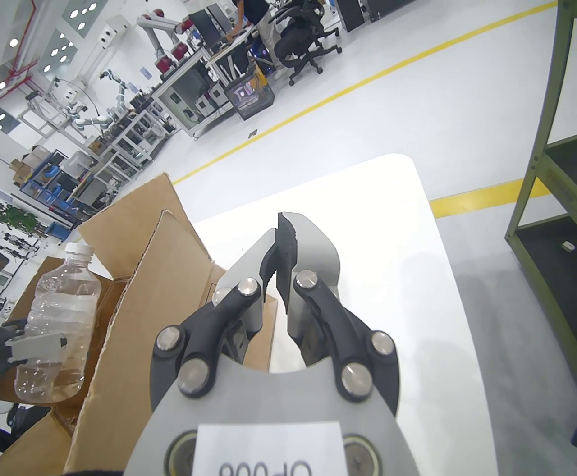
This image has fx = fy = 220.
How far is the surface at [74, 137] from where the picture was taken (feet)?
14.6
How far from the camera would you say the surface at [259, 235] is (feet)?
1.6
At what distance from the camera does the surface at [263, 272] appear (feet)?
0.3
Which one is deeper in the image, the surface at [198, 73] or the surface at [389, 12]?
surface at [198, 73]
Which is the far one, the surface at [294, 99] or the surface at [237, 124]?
surface at [237, 124]
